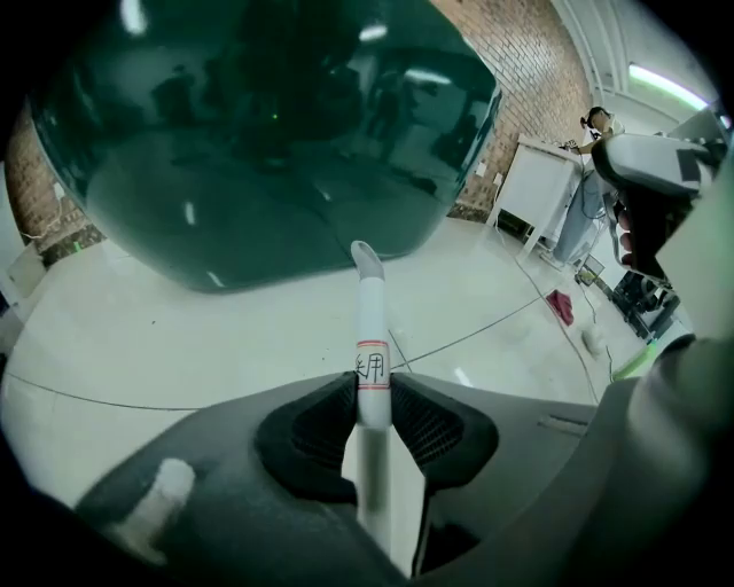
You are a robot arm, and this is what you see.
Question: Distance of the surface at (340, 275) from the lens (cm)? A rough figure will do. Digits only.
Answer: 43

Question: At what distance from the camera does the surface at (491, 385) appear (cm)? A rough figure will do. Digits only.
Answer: 28

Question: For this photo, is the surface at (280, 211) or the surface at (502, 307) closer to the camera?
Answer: surface at (280, 211)

